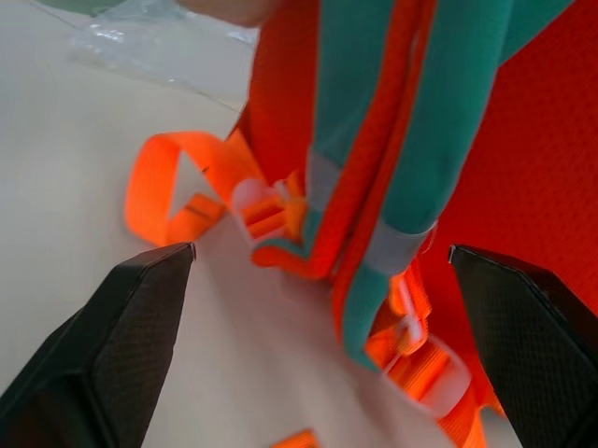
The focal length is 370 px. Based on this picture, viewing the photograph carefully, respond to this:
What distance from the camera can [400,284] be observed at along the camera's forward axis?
0.12m

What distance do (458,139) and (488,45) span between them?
0.02 meters

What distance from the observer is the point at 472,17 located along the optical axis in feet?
0.24

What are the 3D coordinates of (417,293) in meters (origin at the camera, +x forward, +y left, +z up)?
(0.124, -0.041, -0.024)

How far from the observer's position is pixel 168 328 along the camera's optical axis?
8.4cm

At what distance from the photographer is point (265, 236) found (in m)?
0.17

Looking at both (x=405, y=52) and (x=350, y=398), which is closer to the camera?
(x=405, y=52)

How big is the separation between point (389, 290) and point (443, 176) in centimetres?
4.6

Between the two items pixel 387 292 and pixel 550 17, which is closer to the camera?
pixel 550 17

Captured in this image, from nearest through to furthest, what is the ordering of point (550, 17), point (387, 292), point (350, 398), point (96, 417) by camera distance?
point (96, 417), point (550, 17), point (387, 292), point (350, 398)

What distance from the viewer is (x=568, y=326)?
6.1 cm

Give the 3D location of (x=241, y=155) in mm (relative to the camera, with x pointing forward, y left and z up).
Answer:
(220, 31, 41)

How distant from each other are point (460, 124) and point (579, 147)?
4.5cm

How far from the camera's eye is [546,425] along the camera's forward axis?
6.6 centimetres

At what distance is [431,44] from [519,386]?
0.241ft

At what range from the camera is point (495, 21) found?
73 millimetres

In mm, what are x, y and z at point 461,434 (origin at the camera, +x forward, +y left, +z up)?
(144, -66, -84)

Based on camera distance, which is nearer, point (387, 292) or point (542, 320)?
point (542, 320)

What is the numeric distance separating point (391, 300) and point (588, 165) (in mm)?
69

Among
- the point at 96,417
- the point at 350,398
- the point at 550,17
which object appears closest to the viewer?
the point at 96,417

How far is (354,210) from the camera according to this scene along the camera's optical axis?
0.11m

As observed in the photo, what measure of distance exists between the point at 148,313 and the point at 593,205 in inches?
4.81

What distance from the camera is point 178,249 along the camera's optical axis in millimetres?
94
